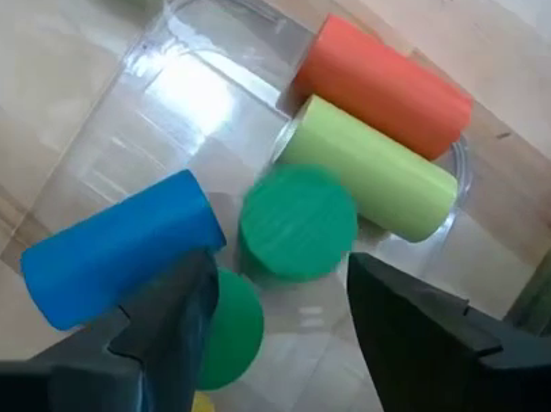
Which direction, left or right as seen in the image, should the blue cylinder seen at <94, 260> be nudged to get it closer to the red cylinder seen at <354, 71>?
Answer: right
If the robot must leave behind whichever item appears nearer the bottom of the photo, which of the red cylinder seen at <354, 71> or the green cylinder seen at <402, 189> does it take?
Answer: the red cylinder
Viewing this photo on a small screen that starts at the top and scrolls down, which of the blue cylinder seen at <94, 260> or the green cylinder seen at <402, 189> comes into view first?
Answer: the green cylinder
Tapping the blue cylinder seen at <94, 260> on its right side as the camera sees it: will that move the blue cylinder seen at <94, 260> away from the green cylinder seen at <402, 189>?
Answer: yes
